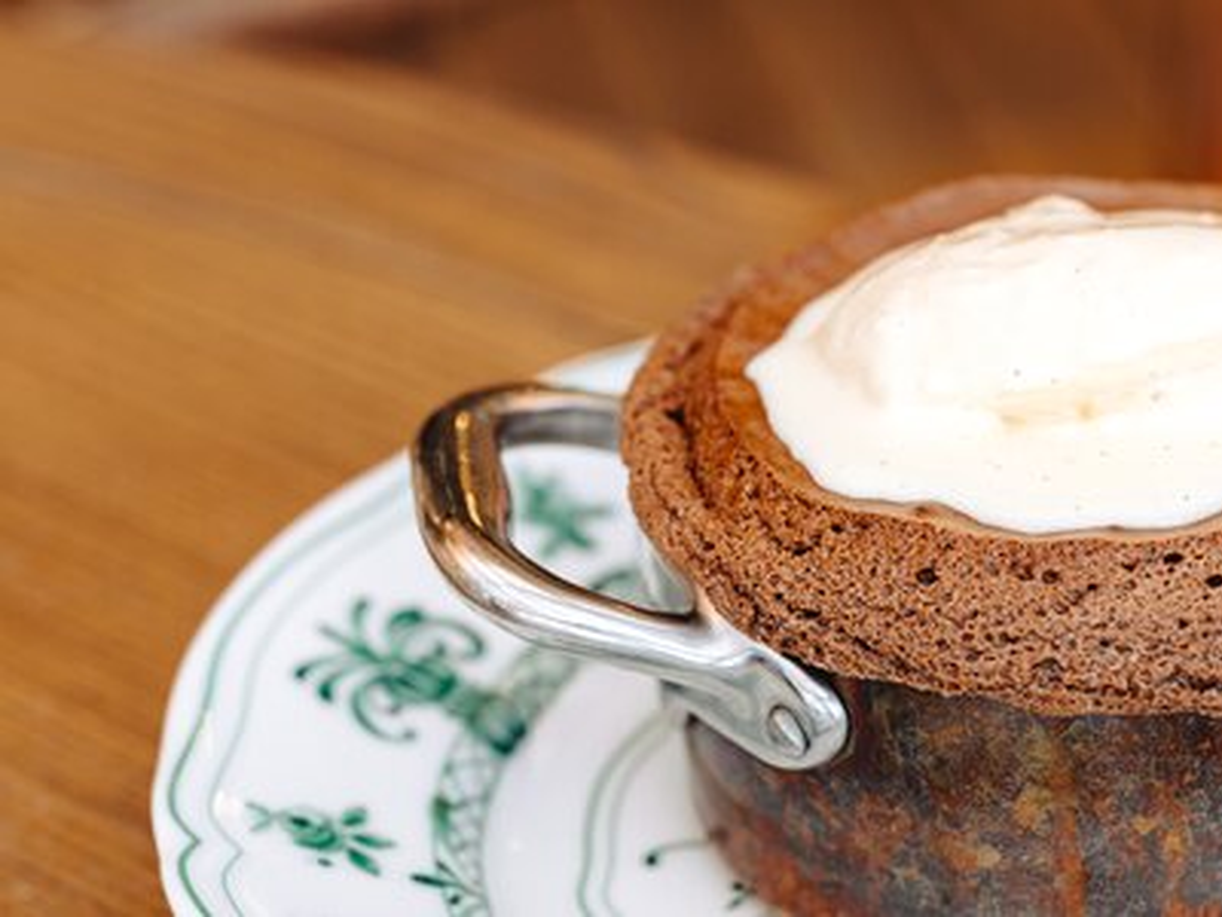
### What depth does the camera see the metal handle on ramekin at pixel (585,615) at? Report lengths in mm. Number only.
426

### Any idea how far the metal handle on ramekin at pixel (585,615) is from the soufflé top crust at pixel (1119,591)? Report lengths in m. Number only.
0.065

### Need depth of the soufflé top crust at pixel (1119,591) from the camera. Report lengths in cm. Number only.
40.7

